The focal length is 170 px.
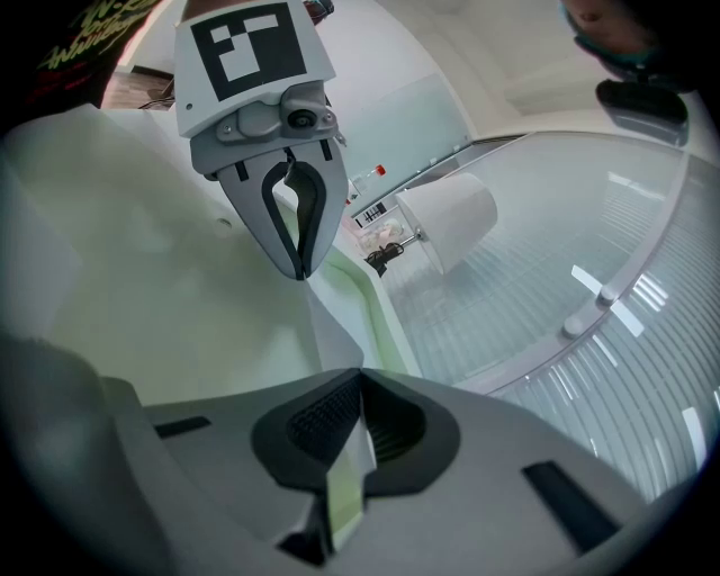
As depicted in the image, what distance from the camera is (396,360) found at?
0.713 ft

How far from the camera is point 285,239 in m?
0.12

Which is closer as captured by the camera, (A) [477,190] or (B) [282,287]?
(B) [282,287]

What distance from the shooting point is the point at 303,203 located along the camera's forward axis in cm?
14.0

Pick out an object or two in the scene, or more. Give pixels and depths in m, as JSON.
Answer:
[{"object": "white lampshade", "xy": [450, 219], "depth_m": 0.270}]

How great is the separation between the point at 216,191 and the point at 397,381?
277 millimetres

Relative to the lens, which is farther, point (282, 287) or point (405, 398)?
point (282, 287)

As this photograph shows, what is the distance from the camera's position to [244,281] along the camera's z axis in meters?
0.15

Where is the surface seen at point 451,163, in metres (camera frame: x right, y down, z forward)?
(0.928, -1.201, 1.322)

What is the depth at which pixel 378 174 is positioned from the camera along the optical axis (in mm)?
433

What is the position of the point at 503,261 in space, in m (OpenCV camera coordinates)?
(0.345, -0.061, 0.327)

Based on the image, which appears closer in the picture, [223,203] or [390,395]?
[390,395]

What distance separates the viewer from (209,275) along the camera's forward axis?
12.6 cm

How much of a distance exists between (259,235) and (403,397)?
133 millimetres

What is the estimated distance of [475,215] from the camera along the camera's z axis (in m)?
0.27

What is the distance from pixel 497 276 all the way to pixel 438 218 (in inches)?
7.96

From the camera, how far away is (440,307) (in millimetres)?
370

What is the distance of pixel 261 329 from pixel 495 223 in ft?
1.45
